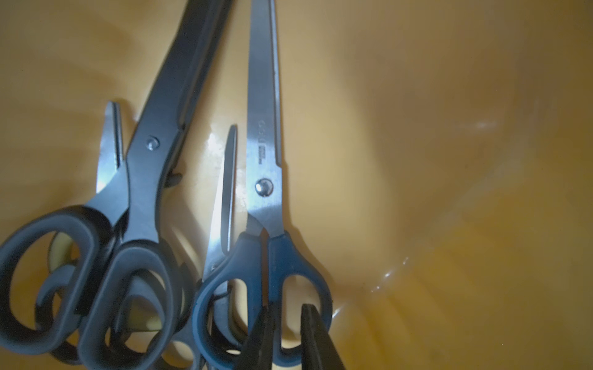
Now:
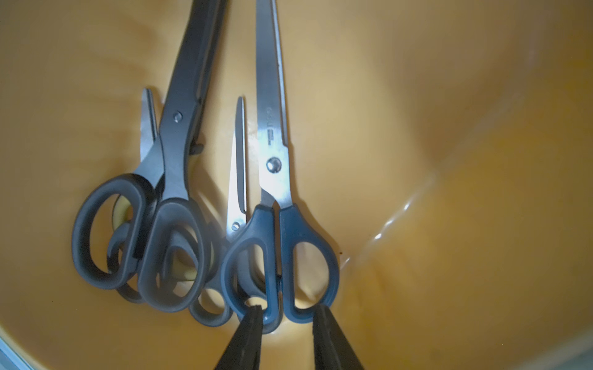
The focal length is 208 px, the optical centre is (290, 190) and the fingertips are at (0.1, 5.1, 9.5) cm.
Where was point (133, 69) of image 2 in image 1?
[101, 79]
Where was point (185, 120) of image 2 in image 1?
[163, 148]
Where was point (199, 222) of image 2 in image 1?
[169, 268]
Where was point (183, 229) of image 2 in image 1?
[147, 275]
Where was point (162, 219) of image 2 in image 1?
[120, 266]
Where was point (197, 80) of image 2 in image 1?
[182, 101]
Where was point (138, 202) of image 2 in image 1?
[88, 244]
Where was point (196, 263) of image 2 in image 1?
[162, 315]
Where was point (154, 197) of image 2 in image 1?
[112, 235]
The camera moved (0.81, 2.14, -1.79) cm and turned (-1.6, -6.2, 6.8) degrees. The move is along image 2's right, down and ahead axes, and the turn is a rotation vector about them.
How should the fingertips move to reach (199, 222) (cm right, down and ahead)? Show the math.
Same point in image 1: (169, 268)
Lens distortion: small
Corrected for the turn = (169, 268) rotated by (1.6, 6.2, -6.8) degrees = (207, 269)
Disparity in y = 269 - 222 = 47 px
Pixels from centre = 269 - 190 = 79 px
Depth = (focal length · move down - pixels from centre · move ahead) / disparity = (208 · 2.14 - 79 · (-1.79)) / 47 = (445.12 - (-141.41)) / 47 = 586.53 / 47 = 12.5 cm
Right of the camera = (x - centre x) · depth / focal length = (199 - 290) · 12.5 / 208 = -5.5 cm
Down from the camera = (y - centre y) · depth / focal length = (222 - 190) · 12.5 / 208 = 1.9 cm
Offset = (right, down, depth) - fingertips = (-5.5, 1.9, 12.5) - (0.1, 5.1, 9.5) = (-5.6, -3.2, 3.0) cm
Between the fingers? no
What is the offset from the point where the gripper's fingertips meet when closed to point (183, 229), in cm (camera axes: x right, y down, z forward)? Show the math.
Same point in image 1: (147, 275)
Lens distortion: small
Corrected for the turn = (147, 275) rotated by (1.6, 6.2, -6.8) degrees = (189, 277)
Disparity in y = 277 - 229 = 48 px
Pixels from centre = 277 - 190 = 87 px
Depth = (focal length · move down - pixels from centre · move ahead) / disparity = (208 · 2.14 - 87 · (-1.79)) / 48 = (445.12 - (-155.73)) / 48 = 600.85 / 48 = 12.5 cm
Right of the camera = (x - centre x) · depth / focal length = (183 - 290) · 12.5 / 208 = -6.4 cm
Down from the camera = (y - centre y) · depth / focal length = (229 - 190) · 12.5 / 208 = 2.3 cm
Offset = (right, down, depth) - fingertips = (-6.4, 2.3, 12.5) - (0.1, 5.1, 9.5) = (-6.5, -2.8, 3.0) cm
Between the fingers? no
